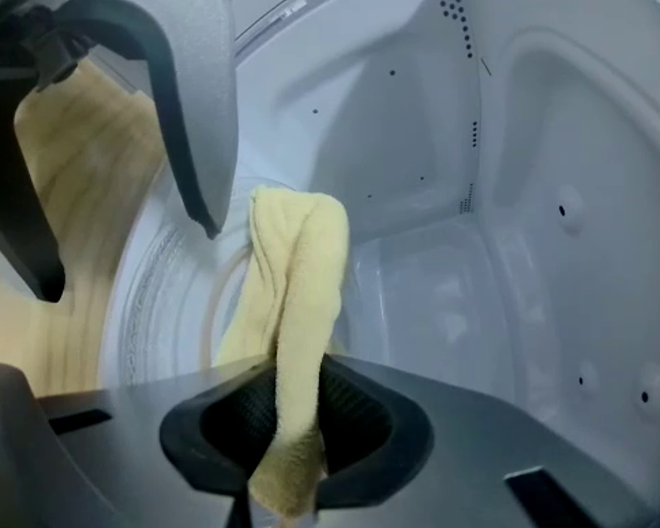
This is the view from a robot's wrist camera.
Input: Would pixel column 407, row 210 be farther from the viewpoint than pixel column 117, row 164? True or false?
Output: True.
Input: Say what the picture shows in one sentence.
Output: A gripper holds a pale yellow cloth in front of a white, rounded interior with small holes in its walls, which looks like a laundry machine drum.
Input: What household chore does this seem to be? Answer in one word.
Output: Laundry
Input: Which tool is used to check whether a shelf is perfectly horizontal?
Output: A spirit level
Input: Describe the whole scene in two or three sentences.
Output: A grey and black gripper at the bottom of the view is holding a soft, pale yellow cloth. Around it is a smooth white interior with small dark holes, which looks like the drum of a washer or dryer. On the left, a dark grey piece of equipment sits over a light wood-coloured surface.
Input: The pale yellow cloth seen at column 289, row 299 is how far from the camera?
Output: From where the picture was taken, the pale yellow cloth seen at column 289, row 299 is about 4.1 inches away.
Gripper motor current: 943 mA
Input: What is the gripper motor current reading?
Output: 943 mA
